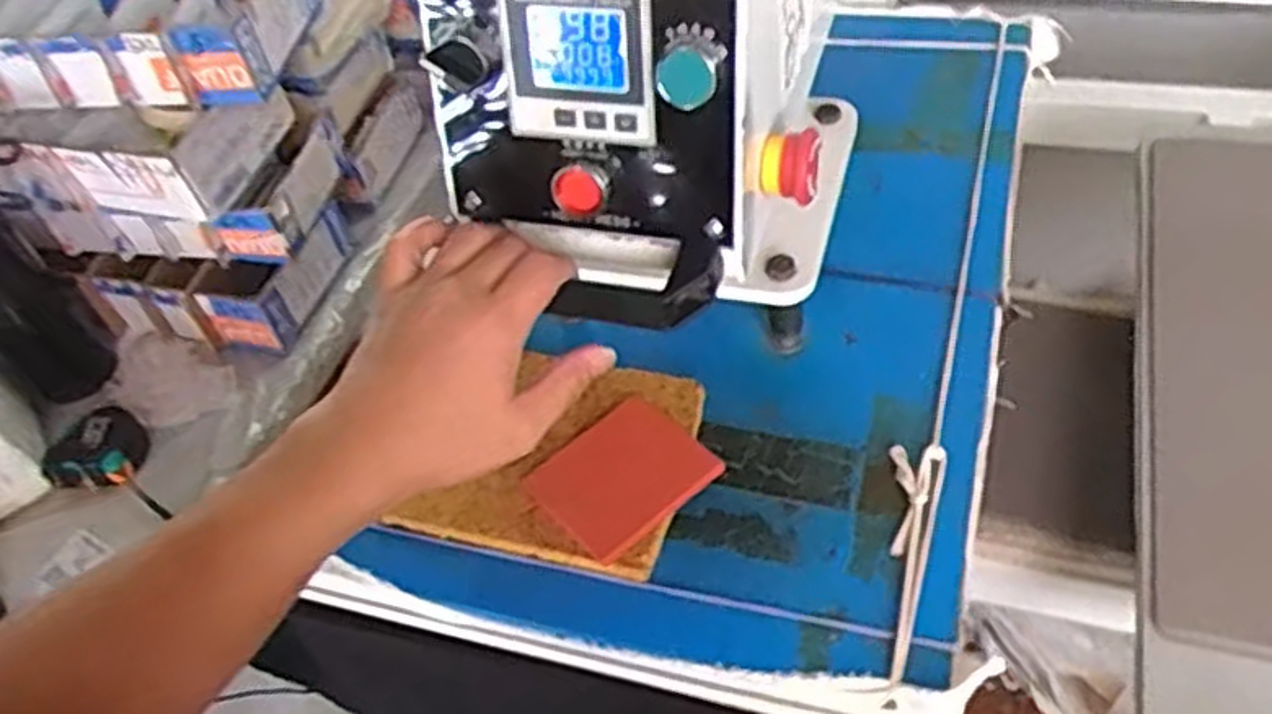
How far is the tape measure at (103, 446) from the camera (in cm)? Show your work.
Opposite edges: (46, 451), (150, 450)
Real size ~ 9.8 cm
Apparent size = sqrt((150 - 46)**2 + (451 - 450)**2) = 104 px
Focal length ~ 1010 px
Distance = focal length * real size / apparent size = 1010 * 9.8 / 104 = 95.2 cm
